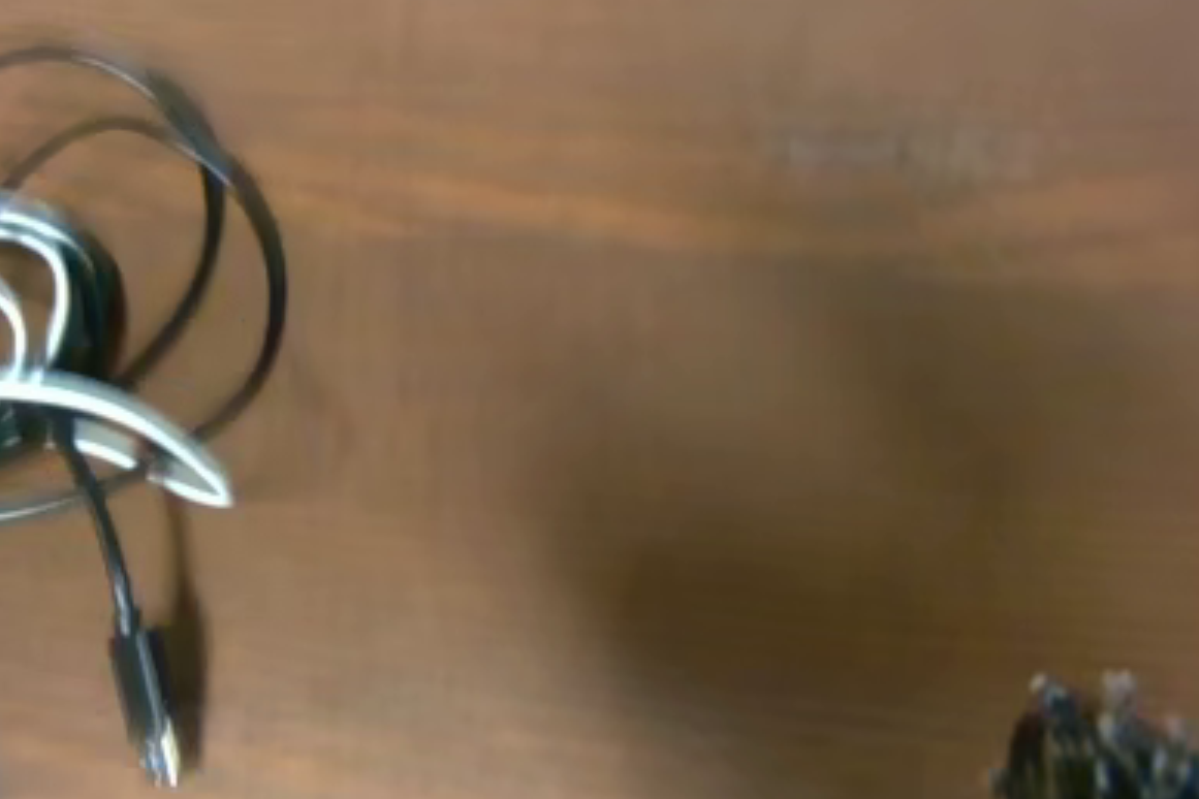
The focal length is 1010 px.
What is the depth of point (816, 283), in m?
0.300
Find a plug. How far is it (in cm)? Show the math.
Pixel: (137, 651)
Opposite edges: (131, 623), (164, 784)
Apparent size = √((164 − 131)² + (784 − 623)²) = 164 px
Physical size ≈ 4.1 cm
Depth = focal length × physical size / apparent size = 1010 × 4.1 / 164 = 25.2 cm
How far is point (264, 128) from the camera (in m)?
0.341
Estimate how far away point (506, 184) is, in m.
0.324
